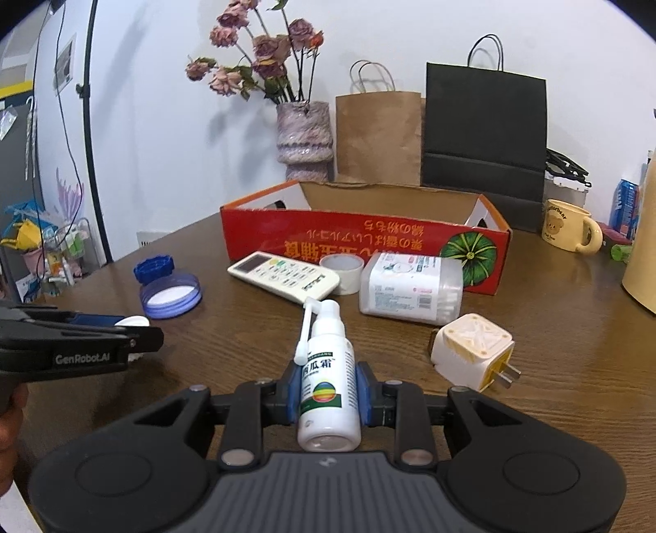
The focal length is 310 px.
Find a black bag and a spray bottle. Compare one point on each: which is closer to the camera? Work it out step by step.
Black bag: pixel (486, 119), depth ≈ 45.4 cm
Spray bottle: pixel (329, 422), depth ≈ 10.4 cm
Compare the depths: 10.4 < 45.4
Closer: spray bottle
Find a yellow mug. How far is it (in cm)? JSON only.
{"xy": [568, 224], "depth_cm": 40.3}
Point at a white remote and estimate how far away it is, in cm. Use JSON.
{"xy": [294, 280], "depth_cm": 27.7}
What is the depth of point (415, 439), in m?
0.064
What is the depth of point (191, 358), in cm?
21.4
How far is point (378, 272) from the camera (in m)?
0.242
